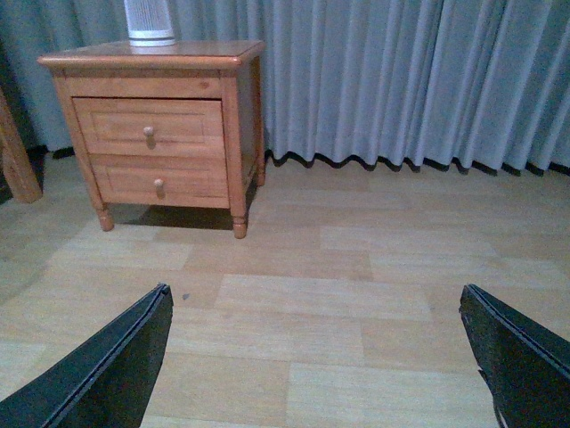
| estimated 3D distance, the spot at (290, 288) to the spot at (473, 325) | 0.802 m |
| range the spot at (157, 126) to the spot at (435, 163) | 1.174 m |
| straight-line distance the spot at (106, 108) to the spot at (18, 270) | 0.505 m |
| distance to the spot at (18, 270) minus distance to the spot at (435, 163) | -0.588 m |
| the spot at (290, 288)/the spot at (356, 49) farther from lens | The spot at (356, 49) |
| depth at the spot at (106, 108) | 0.861 m |
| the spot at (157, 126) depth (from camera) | 0.875 m |
